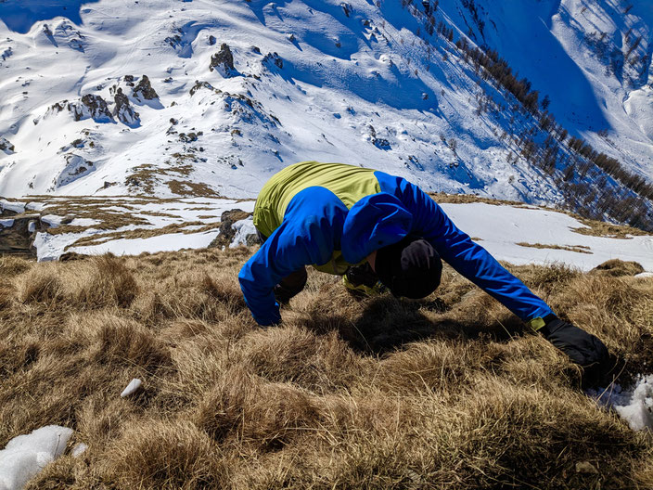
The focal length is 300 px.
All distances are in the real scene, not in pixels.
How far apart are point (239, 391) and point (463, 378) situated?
49.0 inches

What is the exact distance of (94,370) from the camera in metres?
1.95

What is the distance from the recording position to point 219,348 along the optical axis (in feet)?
7.22

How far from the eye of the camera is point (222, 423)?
150 cm

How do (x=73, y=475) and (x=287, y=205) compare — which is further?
(x=287, y=205)

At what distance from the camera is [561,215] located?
23.1 m

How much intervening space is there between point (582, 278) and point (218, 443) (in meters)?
3.18

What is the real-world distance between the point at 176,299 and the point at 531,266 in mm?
4746

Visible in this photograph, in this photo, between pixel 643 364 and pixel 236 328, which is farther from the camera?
pixel 236 328

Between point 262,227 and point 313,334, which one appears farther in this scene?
point 262,227

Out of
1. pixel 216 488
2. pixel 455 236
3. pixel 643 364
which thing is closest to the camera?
pixel 216 488

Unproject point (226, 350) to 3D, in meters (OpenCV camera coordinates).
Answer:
(-0.71, 0.74, 2.15)

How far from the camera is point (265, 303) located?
258 centimetres

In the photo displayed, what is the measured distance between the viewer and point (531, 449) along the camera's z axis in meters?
1.18

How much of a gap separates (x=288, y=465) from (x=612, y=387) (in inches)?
71.7

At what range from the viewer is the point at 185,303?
3.01m

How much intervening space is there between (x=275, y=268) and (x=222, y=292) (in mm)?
1295

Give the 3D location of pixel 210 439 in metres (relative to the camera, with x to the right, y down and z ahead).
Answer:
(-0.52, 0.87, 1.37)

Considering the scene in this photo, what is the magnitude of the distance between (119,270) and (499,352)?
144 inches

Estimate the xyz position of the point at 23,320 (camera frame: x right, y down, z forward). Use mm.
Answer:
(-2444, 610, 2457)

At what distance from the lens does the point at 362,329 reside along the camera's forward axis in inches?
107

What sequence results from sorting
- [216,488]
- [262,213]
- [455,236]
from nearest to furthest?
[216,488], [455,236], [262,213]

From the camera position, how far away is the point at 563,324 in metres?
1.96
